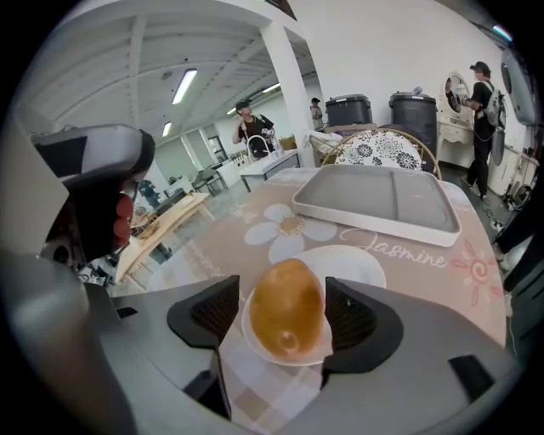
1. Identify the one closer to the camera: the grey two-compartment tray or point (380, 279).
Point (380, 279).
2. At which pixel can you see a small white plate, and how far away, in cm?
(357, 262), 14.2 centimetres
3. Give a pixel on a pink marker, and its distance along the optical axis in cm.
Can't see any pink marker.
